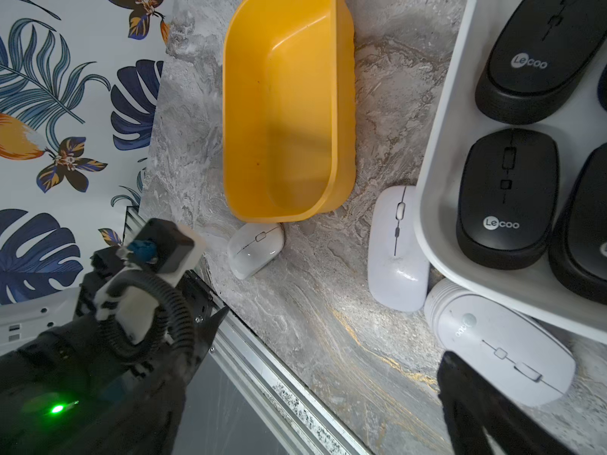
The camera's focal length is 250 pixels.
Question: What's the fingertip-to-target distance if the target is the black mouse at (553, 35)?
(A) 35 centimeters (B) 24 centimeters
Answer: (B) 24 centimeters

